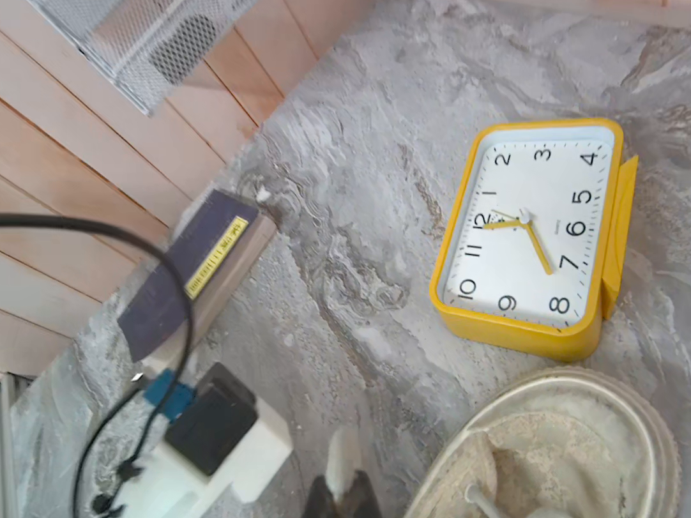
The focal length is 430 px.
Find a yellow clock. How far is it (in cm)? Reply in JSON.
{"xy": [527, 274], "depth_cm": 26.8}
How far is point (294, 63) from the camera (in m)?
0.571
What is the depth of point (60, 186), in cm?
49.4
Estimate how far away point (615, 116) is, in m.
0.325
